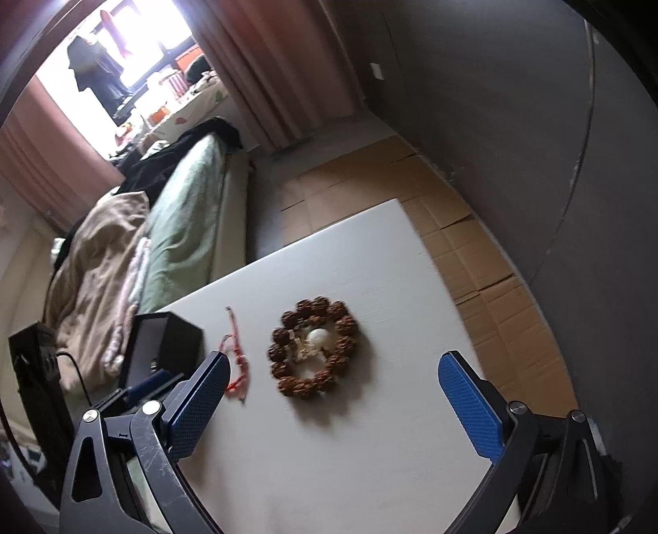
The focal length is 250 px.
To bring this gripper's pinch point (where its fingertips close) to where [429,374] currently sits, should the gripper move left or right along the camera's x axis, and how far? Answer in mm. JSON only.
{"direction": "right", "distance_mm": 75}

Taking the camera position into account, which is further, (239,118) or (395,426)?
(239,118)

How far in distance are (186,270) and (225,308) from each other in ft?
1.085

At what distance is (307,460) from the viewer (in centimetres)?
17.7

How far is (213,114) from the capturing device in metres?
1.181

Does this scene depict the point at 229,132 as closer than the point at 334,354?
No

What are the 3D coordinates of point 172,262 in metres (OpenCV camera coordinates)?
(-0.372, -0.047, 0.504)

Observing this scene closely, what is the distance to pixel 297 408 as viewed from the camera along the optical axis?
206 millimetres

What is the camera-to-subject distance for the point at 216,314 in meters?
0.303

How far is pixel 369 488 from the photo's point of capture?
148 mm

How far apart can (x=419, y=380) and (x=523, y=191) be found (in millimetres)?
532

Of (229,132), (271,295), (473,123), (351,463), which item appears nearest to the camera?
(351,463)

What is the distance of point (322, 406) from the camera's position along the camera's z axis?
0.199m

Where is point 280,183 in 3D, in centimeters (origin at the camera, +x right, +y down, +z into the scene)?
(-27.5, -52.8, 125.8)

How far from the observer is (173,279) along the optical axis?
488 millimetres

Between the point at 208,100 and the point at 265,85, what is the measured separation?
0.395 metres

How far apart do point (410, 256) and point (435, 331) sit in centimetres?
7.9

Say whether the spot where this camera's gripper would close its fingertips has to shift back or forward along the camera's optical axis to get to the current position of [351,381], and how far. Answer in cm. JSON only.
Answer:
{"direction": "forward", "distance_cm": 7.2}

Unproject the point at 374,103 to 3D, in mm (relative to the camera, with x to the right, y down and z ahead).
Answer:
(240, -1026, 1175)

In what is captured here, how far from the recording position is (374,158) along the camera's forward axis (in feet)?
3.539

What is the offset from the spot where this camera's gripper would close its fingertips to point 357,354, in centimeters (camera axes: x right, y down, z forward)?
(2.0, 2.5, 8.2)

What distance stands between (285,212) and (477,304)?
0.873 m

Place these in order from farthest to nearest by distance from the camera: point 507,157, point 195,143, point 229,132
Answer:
point 229,132 > point 195,143 > point 507,157

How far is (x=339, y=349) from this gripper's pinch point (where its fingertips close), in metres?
0.076

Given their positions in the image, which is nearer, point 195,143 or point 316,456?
point 316,456

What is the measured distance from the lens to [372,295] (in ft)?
0.763

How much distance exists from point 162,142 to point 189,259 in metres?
1.068
